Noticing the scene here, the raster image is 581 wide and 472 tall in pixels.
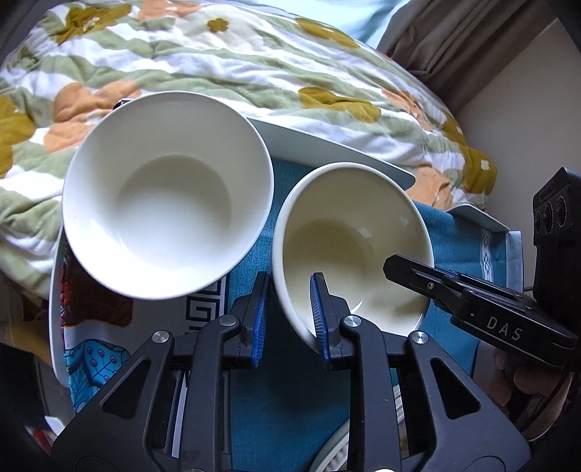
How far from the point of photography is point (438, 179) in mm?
619

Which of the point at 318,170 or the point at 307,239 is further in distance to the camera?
the point at 307,239

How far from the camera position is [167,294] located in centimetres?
7.9

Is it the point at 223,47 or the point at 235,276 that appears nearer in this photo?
the point at 235,276

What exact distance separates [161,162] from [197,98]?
0.179 ft

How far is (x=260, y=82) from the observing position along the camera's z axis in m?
0.473

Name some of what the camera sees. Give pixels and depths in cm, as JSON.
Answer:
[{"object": "white bowl", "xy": [167, 189], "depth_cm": 13.9}, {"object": "cream bowl", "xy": [349, 232], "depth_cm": 16.5}, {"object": "blue cloth", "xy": [287, 392], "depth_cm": 12.9}]

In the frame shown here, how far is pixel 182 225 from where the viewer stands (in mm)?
139

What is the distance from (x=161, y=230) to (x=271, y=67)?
556mm

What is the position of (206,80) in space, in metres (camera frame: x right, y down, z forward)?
(-0.203, -0.342, 0.430)

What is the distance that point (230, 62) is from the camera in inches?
17.58

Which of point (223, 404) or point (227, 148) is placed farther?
point (227, 148)

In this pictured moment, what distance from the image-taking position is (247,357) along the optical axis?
2.55 inches

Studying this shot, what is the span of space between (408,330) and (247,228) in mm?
117

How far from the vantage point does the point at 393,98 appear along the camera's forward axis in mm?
652

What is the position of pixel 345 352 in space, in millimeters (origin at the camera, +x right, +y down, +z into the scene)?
(19, 44, 66)

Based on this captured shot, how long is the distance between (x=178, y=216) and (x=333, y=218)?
10.9cm

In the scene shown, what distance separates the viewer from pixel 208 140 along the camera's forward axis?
129 millimetres
